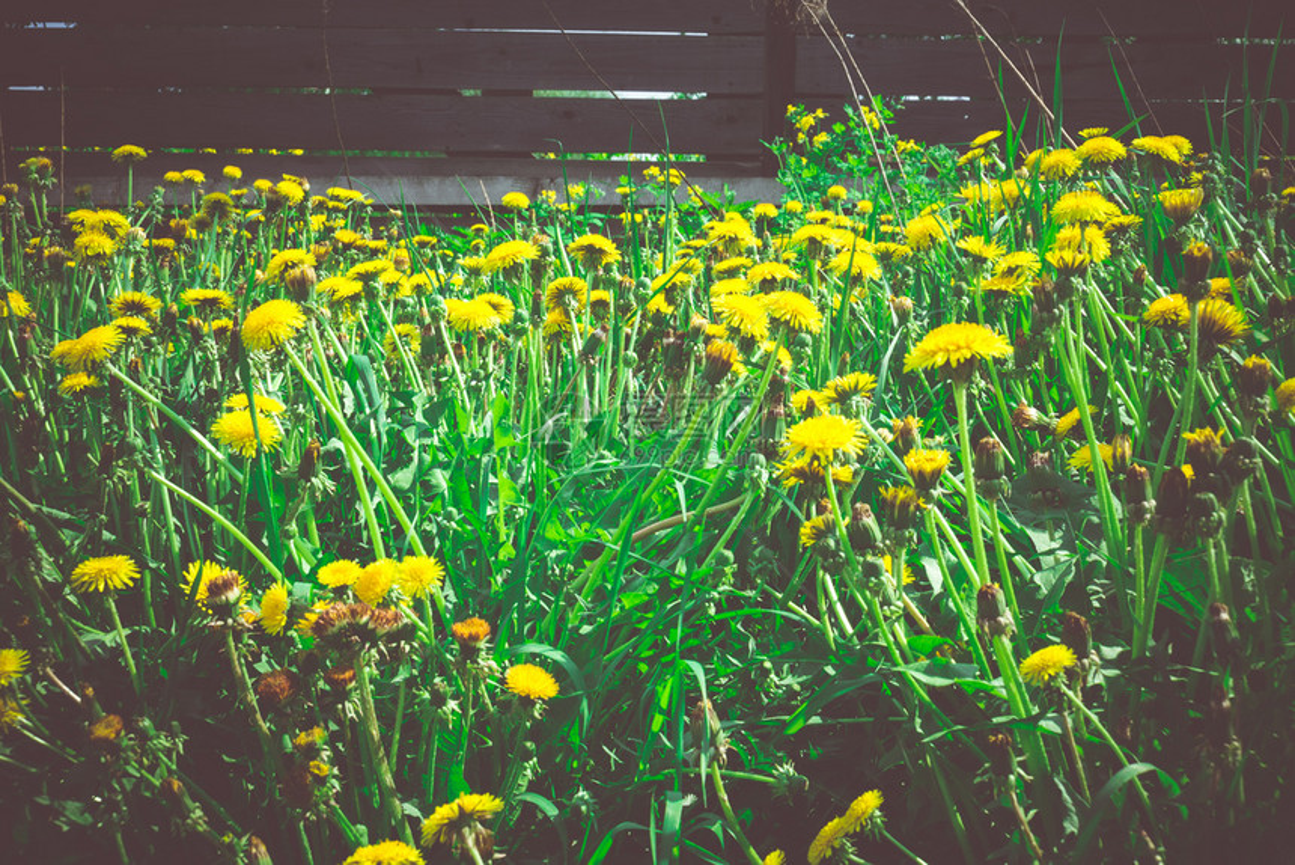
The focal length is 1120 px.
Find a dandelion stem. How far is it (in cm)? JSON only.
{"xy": [220, 523], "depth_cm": 55.9}
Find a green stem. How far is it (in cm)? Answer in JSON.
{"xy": [124, 642], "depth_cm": 51.3}
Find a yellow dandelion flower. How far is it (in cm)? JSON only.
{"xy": [956, 347], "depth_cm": 48.7}
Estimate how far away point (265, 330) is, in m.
0.582
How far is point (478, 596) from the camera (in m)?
0.568
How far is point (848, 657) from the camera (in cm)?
52.7
